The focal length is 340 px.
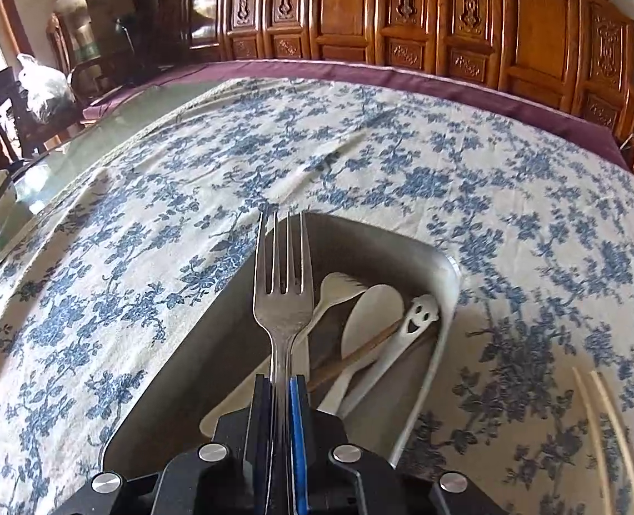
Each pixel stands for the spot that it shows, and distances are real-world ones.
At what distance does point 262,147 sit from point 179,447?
359 millimetres

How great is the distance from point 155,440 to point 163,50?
77.09 inches

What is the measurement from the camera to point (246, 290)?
0.208 metres

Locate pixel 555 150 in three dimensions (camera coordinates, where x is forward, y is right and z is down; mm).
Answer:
(413, 367, -175)

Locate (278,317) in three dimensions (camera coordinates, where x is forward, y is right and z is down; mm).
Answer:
(141, -16, 25)

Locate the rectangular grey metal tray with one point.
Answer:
(439, 327)

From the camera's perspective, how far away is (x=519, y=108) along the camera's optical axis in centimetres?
80.2

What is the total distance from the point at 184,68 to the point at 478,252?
1.627m

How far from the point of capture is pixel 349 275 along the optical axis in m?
0.244

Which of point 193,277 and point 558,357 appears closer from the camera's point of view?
point 558,357

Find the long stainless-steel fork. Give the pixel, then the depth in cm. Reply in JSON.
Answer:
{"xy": [281, 311], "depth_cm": 14.3}

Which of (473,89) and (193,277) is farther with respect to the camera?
(473,89)

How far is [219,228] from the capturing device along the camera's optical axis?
1.024 ft

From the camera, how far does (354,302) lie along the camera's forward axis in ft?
0.723

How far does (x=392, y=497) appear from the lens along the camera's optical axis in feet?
0.193

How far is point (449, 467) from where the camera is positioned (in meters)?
0.158

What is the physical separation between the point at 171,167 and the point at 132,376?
29.9 centimetres

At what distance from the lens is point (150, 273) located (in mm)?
278

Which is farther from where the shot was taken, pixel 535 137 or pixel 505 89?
pixel 505 89
